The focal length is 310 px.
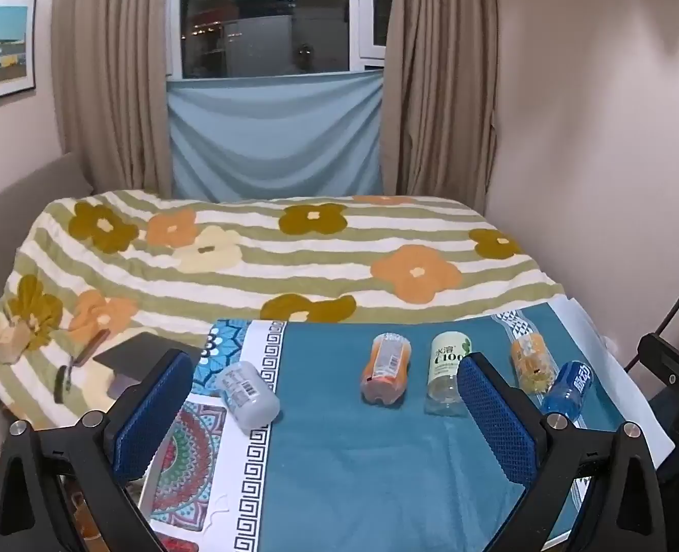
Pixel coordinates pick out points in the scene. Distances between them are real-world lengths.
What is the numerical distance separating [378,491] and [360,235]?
0.89 m

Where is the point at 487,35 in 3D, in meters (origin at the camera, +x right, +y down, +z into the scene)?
(0.722, -1.123, 1.041)

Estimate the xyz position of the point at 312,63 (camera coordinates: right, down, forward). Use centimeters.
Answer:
(-12.4, -103.3, 127.7)

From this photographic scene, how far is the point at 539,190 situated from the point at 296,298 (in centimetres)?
103.2

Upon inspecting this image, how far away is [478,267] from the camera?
96.4cm

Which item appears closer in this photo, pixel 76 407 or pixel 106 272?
pixel 76 407

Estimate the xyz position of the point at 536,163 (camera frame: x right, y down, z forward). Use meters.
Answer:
(0.811, -0.448, 1.042)

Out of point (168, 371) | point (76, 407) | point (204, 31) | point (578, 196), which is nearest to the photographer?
point (168, 371)

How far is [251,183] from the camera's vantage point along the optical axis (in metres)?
1.55

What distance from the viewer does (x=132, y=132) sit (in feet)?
3.67

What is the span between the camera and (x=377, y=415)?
383 millimetres

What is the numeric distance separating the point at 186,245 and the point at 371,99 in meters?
1.10

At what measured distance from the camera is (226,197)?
5.151 ft

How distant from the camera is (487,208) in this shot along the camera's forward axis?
1471mm

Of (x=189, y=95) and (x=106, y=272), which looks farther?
(x=189, y=95)

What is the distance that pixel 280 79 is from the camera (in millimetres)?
1266

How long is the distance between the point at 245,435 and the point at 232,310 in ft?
1.67

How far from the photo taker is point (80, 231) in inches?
33.37

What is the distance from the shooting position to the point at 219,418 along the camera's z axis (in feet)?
1.20

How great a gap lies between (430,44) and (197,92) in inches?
44.02

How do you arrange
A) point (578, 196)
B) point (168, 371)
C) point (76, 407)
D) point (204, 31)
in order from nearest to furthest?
point (168, 371)
point (76, 407)
point (578, 196)
point (204, 31)

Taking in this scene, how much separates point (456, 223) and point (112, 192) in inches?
60.35
